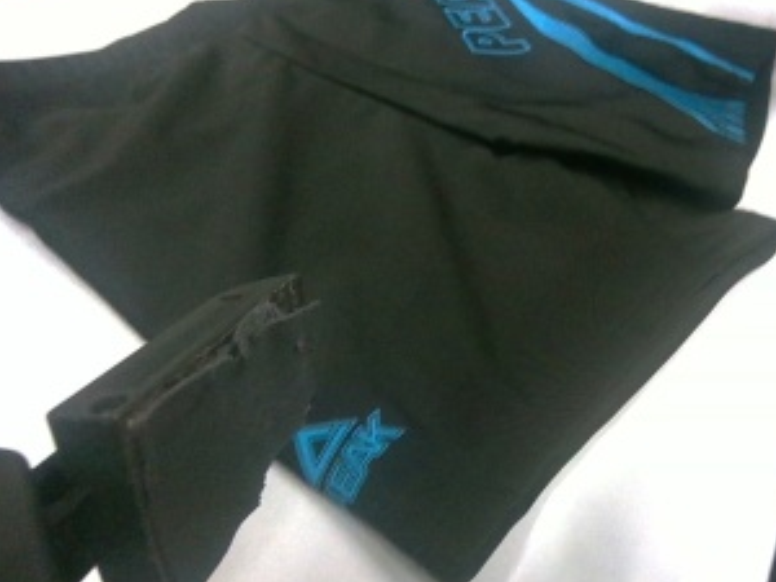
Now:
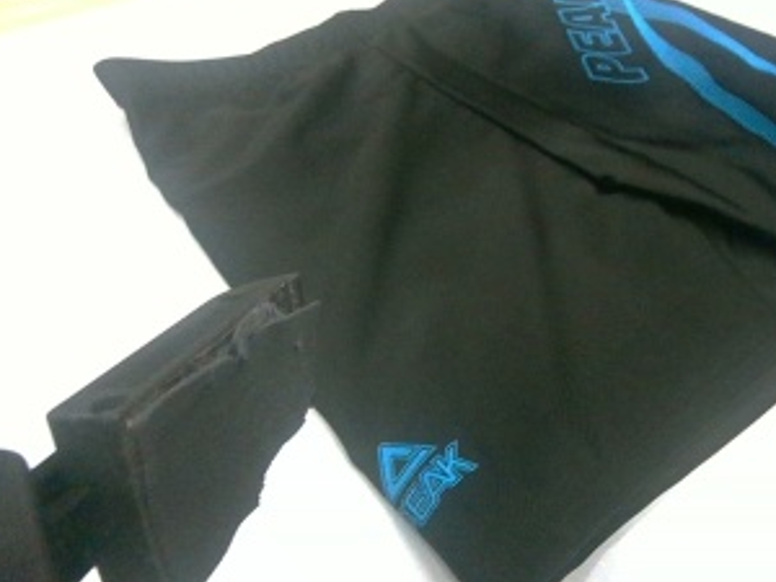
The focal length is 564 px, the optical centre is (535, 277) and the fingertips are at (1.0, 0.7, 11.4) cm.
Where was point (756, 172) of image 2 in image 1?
[647, 121]
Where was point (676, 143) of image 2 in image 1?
[566, 103]
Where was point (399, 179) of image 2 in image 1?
[283, 163]
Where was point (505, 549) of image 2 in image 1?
[444, 509]
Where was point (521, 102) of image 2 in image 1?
[404, 78]
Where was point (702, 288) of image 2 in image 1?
[609, 234]
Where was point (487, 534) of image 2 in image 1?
[422, 498]
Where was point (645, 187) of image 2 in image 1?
[541, 146]
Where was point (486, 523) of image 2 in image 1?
[420, 487]
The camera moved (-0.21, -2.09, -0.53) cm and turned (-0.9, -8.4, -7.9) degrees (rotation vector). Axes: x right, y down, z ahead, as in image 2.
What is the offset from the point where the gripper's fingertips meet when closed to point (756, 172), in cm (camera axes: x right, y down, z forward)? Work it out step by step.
Same point in image 1: (647, 121)
Lens distortion: small
Corrected for the turn = (647, 121) rotated by (0.9, 8.4, 7.9) degrees = (759, 128)
Disparity in y = 128 - 172 = -44 px
Pixels from centre = 128 - 277 = -149 px
Depth = (focal length × move down - pixels from centre × move ahead) / disparity = (564 × (-2.09) - (-149) × (-0.53)) / (-44) = (-1178.76 - 78.97) / (-44) = -1257.73 / (-44) = 28.6 cm
Right of the camera = (x - centre x) × depth / focal length = (756 - 535) × 28.6 / 564 = 11.2 cm
Down from the camera = (y - centre y) × depth / focal length = (172 - 277) × 28.6 / 564 = -5.3 cm
From the fingertips = (right, down, depth) - fingertips = (11.2, -5.3, 28.6) - (1.0, 0.7, 11.4) = (10.2, -6.0, 17.2) cm
Is that point where the fingertips would close? no
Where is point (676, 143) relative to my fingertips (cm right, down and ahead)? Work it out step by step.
Same point in image 1: (566, 103)
Lens distortion: small
Corrected for the turn = (566, 103) rotated by (0.9, 8.4, 7.9) degrees = (675, 101)
Disparity in y = 101 - 143 = -42 px
Pixels from centre = 101 - 277 = -176 px
Depth = (focal length × move down - pixels from centre × move ahead) / disparity = (564 × (-2.09) - (-176) × (-0.53)) / (-42) = (-1178.76 - 93.28) / (-42) = -1272.04 / (-42) = 30.3 cm
Right of the camera = (x - centre x) × depth / focal length = (676 - 535) × 30.3 / 564 = 7.6 cm
Down from the camera = (y - centre y) × depth / focal length = (143 - 277) × 30.3 / 564 = -7.2 cm
From the fingertips = (right, down, depth) - fingertips = (7.6, -7.2, 30.3) - (1.0, 0.7, 11.4) = (6.6, -7.9, 18.9) cm
Is that point where the fingertips would close? no
